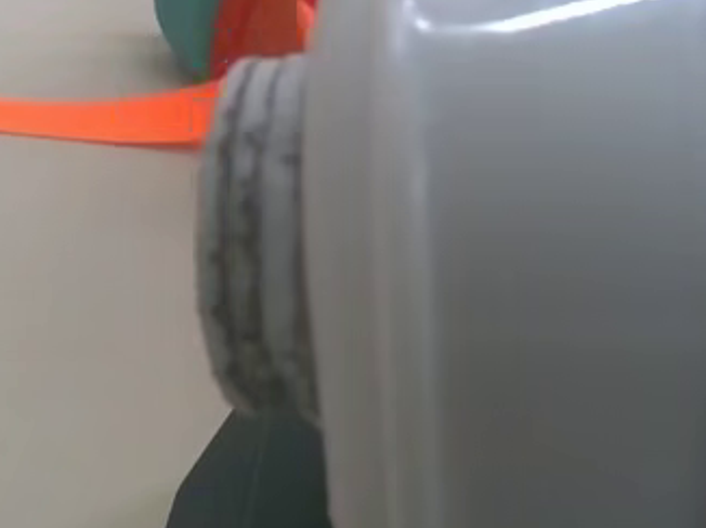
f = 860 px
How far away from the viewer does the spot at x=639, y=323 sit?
4.8 centimeters
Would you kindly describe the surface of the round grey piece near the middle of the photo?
It has ridges with dark grooves between them.
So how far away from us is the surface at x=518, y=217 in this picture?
4.9 centimeters
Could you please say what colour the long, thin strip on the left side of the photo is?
The strip is bright orange.
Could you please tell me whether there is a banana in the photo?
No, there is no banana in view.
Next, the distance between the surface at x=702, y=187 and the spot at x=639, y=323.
0.9 centimeters
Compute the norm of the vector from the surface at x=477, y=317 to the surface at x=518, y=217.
0.6 centimeters
